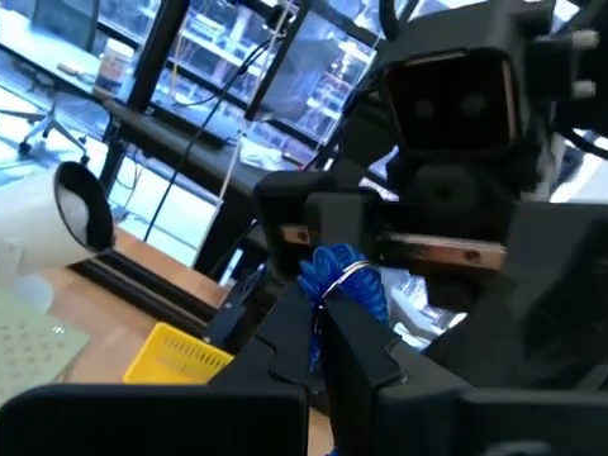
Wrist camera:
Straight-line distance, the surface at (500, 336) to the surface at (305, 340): 2.7 inches.
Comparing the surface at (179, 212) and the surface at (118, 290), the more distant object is the surface at (179, 212).
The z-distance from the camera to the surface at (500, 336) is 4.5 inches.
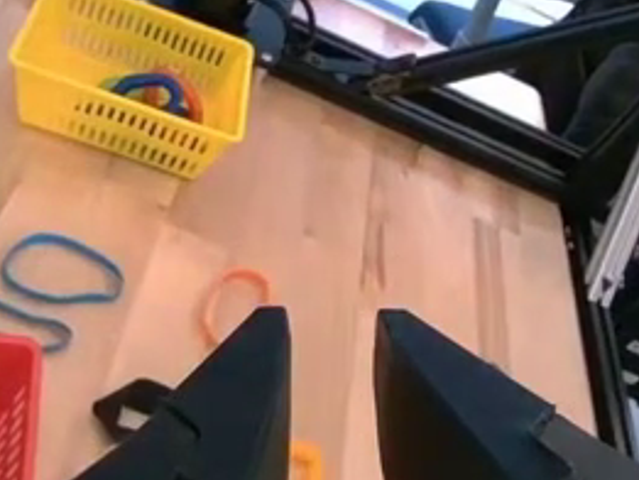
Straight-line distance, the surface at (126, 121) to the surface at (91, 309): 4.9 inches.
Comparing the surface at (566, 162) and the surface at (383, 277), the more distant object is the surface at (566, 162).
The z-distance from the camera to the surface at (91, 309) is 17.3 inches.
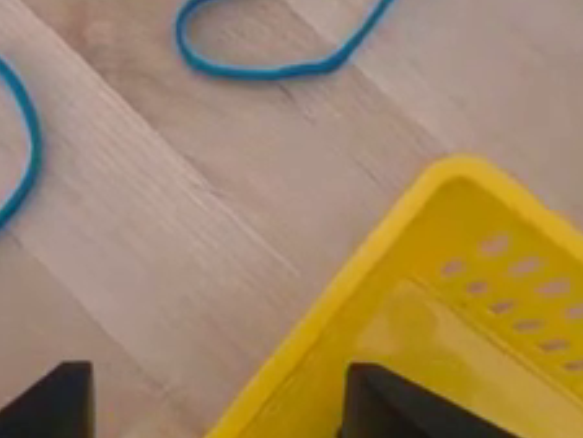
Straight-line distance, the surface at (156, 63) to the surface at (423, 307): 3.6 inches.
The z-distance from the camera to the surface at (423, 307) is 8.4 inches.
